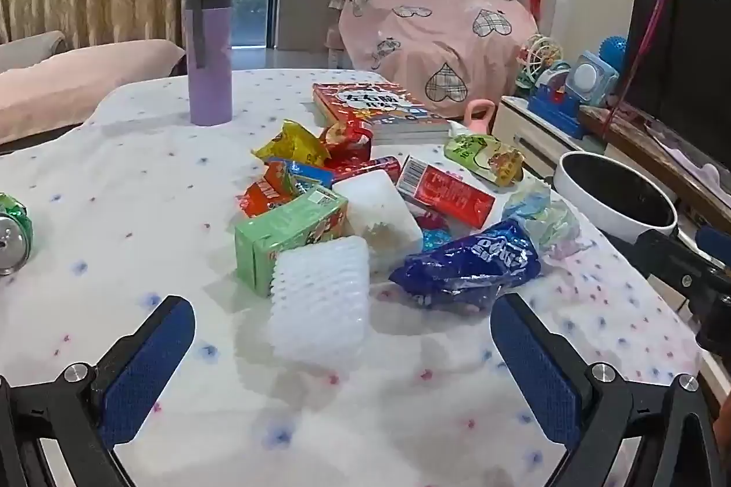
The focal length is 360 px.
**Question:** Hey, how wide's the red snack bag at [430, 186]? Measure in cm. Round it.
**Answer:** The red snack bag at [430, 186]: about 3 cm.

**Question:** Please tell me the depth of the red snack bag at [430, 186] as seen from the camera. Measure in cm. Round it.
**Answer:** Around 30 cm.

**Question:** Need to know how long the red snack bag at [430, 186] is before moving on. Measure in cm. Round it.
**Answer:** I'd say 8 cm.

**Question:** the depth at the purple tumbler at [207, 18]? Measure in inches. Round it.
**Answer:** It's 15 in away.

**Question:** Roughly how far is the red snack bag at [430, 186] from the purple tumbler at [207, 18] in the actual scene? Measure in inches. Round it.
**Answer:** That's roughly 13 in.

